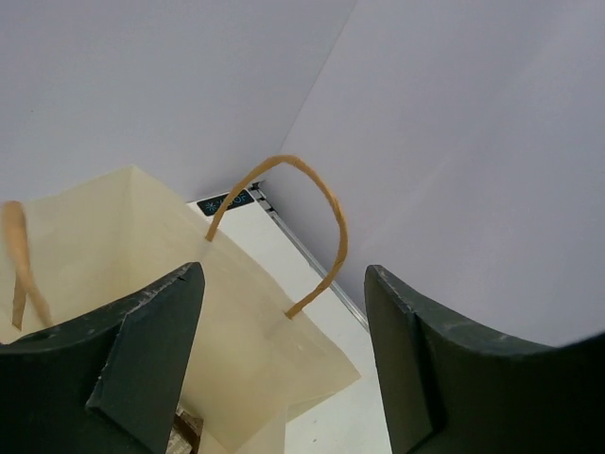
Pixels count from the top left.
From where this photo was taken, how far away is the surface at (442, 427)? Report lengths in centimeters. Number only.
7.1
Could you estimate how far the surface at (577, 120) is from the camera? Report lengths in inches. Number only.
15.8
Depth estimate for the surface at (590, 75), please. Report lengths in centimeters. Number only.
38.4
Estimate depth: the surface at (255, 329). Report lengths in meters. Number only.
0.269
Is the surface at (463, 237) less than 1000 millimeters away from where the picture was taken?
Yes
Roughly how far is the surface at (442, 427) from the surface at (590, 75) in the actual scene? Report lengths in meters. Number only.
0.466
